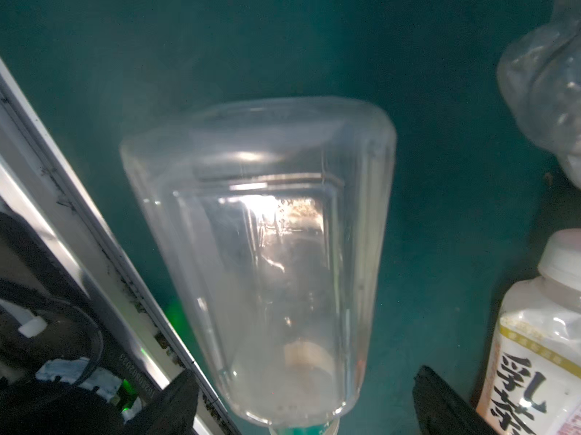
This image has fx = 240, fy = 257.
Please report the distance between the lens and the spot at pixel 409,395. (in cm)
Looks like 16.8 cm.
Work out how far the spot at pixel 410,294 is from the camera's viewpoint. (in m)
That's 0.139 m.
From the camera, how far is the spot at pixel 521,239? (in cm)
The camera is 13.3 cm from the spot at pixel 521,239.
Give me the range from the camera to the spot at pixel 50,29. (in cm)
Close to 9.4 cm.
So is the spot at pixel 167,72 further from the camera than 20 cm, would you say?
No
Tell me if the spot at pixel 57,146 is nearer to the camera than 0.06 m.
No
